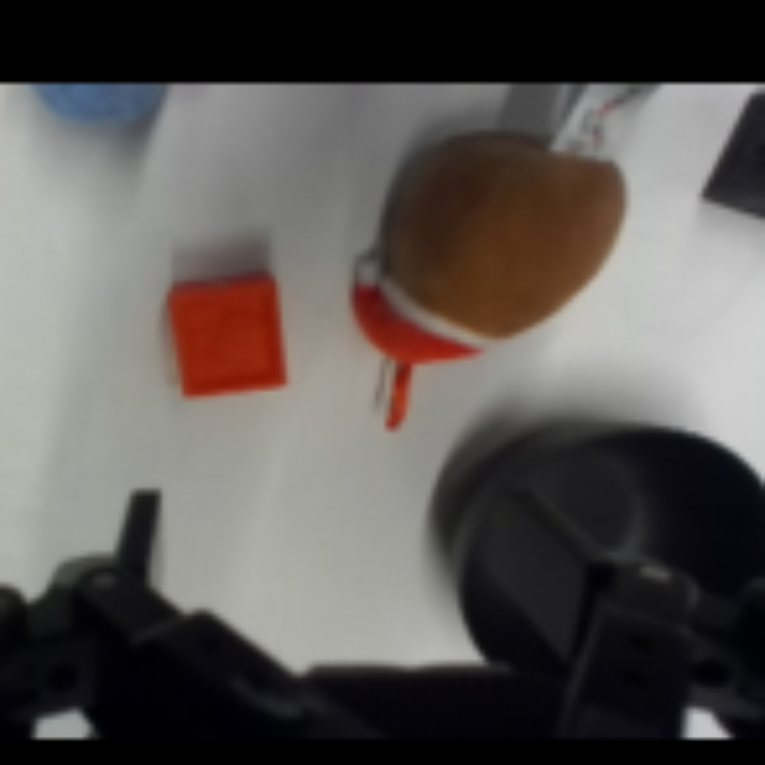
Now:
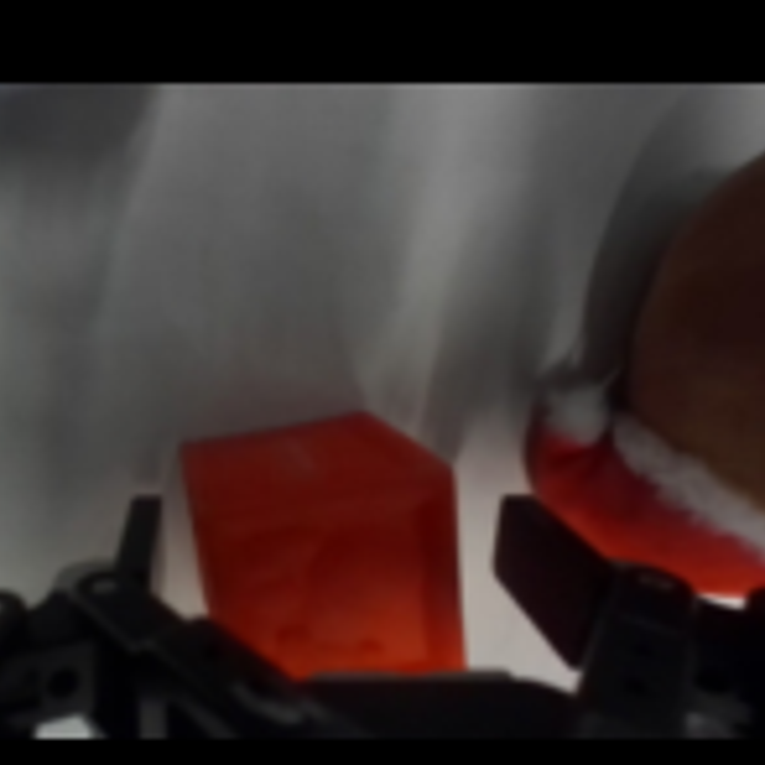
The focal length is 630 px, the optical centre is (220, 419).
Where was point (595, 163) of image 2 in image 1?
[382, 149]
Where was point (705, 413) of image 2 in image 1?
[400, 266]
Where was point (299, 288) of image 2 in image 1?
[232, 209]
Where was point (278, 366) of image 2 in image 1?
[222, 247]
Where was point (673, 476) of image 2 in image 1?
[393, 298]
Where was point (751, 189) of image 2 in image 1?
[425, 164]
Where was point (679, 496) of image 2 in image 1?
[394, 307]
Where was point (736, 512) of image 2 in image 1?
[410, 310]
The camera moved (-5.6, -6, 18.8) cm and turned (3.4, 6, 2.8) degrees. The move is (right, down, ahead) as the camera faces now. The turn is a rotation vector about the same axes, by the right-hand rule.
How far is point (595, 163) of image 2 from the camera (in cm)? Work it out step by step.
Same point in image 1: (382, 149)
Lens distortion: small
With the camera's turn undone = (382, 149) rotated by (-3.4, -6, -2.8) degrees = (299, 191)
Disparity in x = 299 - 595 = -296 px
Pixels from centre = 299 - 220 = 79 px
Depth = (focal length * move right - pixels from centre * move ahead) / disparity = (630 * (-5.6) - 79 * 18.8) / (-296) = (-3528 - 1485.2) / (-296) = -5013.2 / (-296) = 16.9 cm
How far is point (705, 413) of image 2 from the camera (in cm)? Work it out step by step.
Same point in image 1: (400, 266)
Lens distortion: small
With the camera's turn undone = (400, 266) rotated by (-3.4, -6, -2.8) degrees = (322, 301)
Disparity in x = 322 - 705 = -383 px
Pixels from centre = 322 - 220 = 102 px
Depth = (focal length * move right - pixels from centre * move ahead) / disparity = (630 * (-5.6) - 102 * 18.8) / (-383) = (-3528 - 1917.6) / (-383) = -5445.6 / (-383) = 14.2 cm
